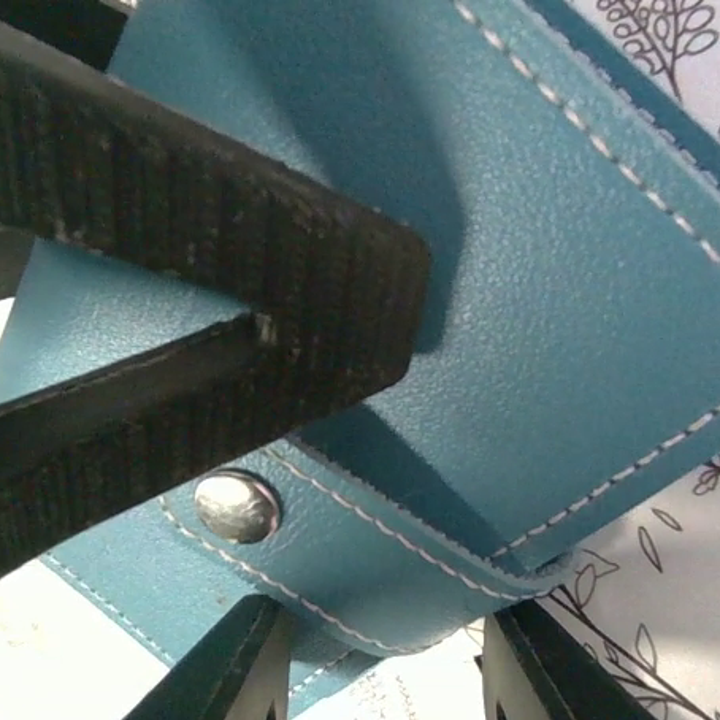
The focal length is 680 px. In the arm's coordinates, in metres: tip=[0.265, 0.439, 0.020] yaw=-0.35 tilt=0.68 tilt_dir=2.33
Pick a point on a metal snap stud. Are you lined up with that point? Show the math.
Metal snap stud: at (235, 498)
Where the gripper would land if lowered vertically: (394, 628)
Gap right in the picture ≈ -0.007 m
Gap up in the picture ≈ 0.023 m
Picture right, in the arm's axes = (cos(yaw), sin(yaw)) = (cos(-0.35), sin(-0.35)) = (0.939, -0.343)
Picture up, in the arm's axes = (-sin(yaw), cos(yaw)) = (0.343, 0.939)
Move = gap right * picture right + gap up * picture up = -0.007 * (0.939, -0.343) + 0.023 * (0.343, 0.939) = (0.001, 0.024) m
New position = tip + move = (0.265, 0.439) + (0.001, 0.024) = (0.266, 0.463) m
Distance to move = sqrt(0.001^2 + 0.024^2) = 0.024 m
Lined up (within 0.02 m)? 0.024 >= 0.02, so no
